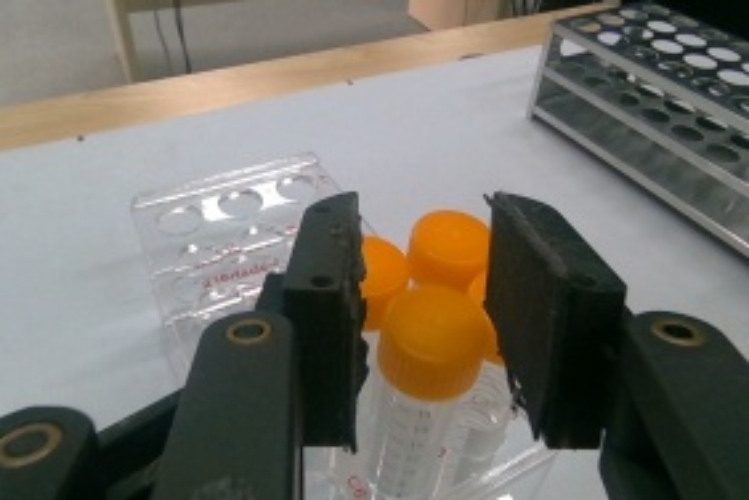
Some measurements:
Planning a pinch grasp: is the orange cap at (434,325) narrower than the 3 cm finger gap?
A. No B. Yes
B.
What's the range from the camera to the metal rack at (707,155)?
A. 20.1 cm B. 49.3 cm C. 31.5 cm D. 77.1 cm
C.
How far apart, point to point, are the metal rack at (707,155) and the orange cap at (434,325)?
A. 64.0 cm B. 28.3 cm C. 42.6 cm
B.
